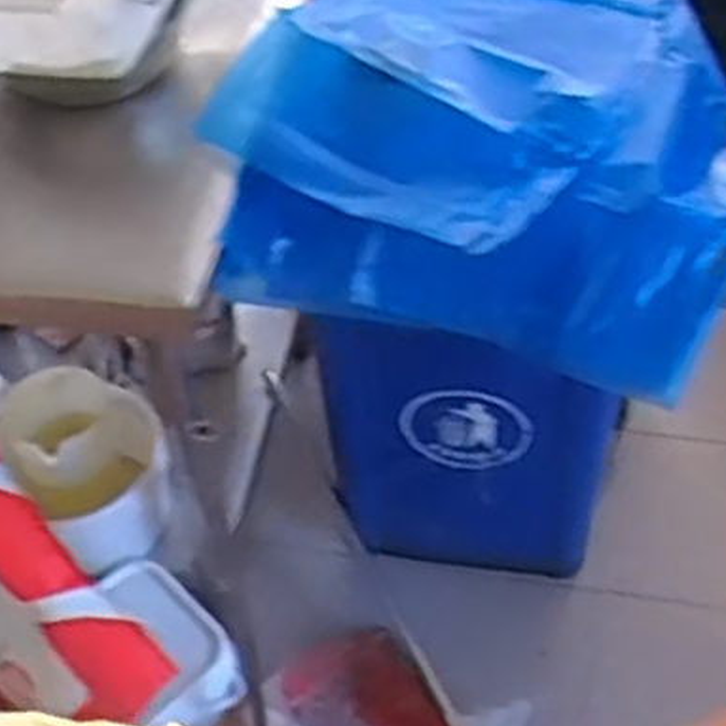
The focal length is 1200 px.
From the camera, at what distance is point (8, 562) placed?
1.293m

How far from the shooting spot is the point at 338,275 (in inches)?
50.87

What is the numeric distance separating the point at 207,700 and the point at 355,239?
27.05 inches

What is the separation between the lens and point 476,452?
165.4 centimetres

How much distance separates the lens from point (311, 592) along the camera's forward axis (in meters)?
1.939

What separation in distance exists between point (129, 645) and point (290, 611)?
0.646 m

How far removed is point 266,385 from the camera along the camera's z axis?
194.8cm

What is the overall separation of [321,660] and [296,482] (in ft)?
0.913

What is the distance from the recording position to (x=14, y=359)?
77.26 inches

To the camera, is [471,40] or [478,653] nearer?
[471,40]

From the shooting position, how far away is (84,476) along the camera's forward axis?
162.9 centimetres

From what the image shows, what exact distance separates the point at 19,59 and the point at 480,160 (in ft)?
1.622

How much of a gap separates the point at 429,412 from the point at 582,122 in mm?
482

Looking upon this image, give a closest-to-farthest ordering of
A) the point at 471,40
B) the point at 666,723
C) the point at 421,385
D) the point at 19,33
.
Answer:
the point at 19,33 < the point at 471,40 < the point at 421,385 < the point at 666,723

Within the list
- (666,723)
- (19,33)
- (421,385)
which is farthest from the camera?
(666,723)

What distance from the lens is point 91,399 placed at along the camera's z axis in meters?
1.702

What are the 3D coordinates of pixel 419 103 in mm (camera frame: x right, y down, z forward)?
(62, -284, 1293)

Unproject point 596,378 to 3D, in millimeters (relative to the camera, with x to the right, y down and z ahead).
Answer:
(256, 16, 1314)

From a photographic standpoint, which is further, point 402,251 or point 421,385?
point 421,385

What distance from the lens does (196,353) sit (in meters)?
1.917

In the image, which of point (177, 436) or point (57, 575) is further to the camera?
point (177, 436)

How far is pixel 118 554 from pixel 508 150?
80.3 centimetres

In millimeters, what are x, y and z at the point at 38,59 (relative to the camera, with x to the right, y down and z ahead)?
(-336, -314, 1232)
